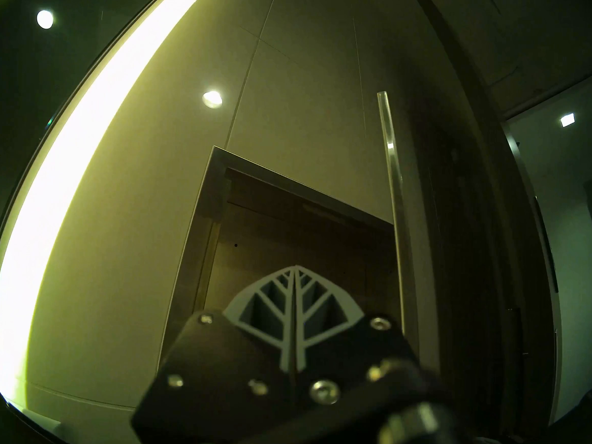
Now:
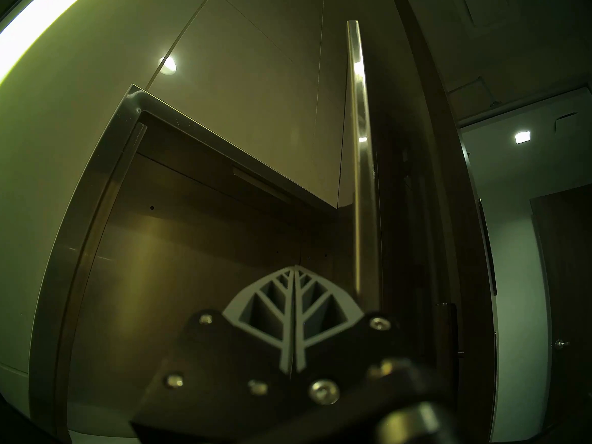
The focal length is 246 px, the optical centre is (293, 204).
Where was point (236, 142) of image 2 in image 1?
[301, 179]
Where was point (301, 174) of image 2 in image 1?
[359, 197]
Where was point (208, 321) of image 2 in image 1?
on the gripper
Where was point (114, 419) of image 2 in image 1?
hidden
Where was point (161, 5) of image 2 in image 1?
[219, 64]
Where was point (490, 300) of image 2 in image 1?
[550, 298]
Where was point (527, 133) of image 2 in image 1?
[571, 115]
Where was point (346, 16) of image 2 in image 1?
[377, 30]
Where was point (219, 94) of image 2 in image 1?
[282, 138]
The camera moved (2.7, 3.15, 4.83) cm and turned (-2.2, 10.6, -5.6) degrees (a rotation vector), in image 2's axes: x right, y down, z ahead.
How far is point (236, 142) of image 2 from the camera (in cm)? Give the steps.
Same point in image 1: (301, 179)
Lens distortion: small
Corrected for the turn = (301, 179) rotated by (2.2, -10.6, 5.6) degrees = (258, 168)
Disparity in y = 168 - 142 = 26 px
Pixels from centre = 168 - 204 = -36 px
Depth = (focal length * move down - pixels from centre * move ahead) / disparity = (246 * 3.15 - (-36) * 4.83) / 26 = (774.9 - (-173.88)) / 26 = 948.78 / 26 = 36.5 cm
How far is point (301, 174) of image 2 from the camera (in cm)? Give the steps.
Same point in image 1: (359, 197)
Lens distortion: small
Corrected for the turn = (359, 197) rotated by (2.2, -10.6, 5.6) degrees = (313, 192)
Disparity in y = 192 - 174 = 18 px
Pixels from centre = 192 - 204 = -12 px
Depth = (focal length * move down - pixels from centre * move ahead) / disparity = (246 * 3.15 - (-12) * 4.83) / 18 = (774.9 - (-57.96)) / 18 = 832.86 / 18 = 46.3 cm
